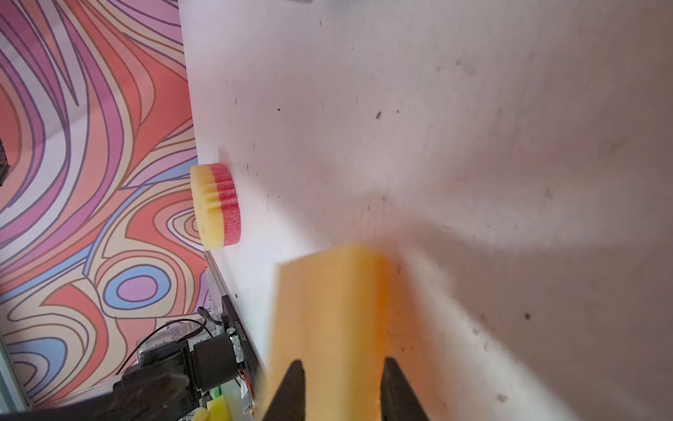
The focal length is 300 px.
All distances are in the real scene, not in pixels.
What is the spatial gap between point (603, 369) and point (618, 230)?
33 millimetres

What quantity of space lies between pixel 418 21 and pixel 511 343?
0.337ft

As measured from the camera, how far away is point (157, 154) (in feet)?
1.98

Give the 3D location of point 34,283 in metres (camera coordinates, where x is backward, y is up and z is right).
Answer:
(-0.563, -0.127, -0.562)

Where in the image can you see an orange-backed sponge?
(329, 299)

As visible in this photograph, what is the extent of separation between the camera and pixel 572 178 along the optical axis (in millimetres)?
72

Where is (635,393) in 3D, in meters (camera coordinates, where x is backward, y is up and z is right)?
(-0.070, -0.039, 0.069)

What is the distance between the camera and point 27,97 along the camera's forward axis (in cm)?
48.6

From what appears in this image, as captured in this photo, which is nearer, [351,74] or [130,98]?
[351,74]

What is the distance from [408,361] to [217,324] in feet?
1.48

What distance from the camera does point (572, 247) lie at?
75 mm

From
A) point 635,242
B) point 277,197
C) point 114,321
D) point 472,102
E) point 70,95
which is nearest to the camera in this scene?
point 635,242

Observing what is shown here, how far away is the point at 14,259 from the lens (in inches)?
21.20

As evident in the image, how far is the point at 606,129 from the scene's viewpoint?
6.5 centimetres

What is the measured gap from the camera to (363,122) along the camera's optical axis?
0.444 feet

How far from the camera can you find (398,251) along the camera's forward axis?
0.13m

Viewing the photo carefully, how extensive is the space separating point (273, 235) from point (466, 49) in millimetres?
219

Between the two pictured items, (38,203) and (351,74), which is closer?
(351,74)
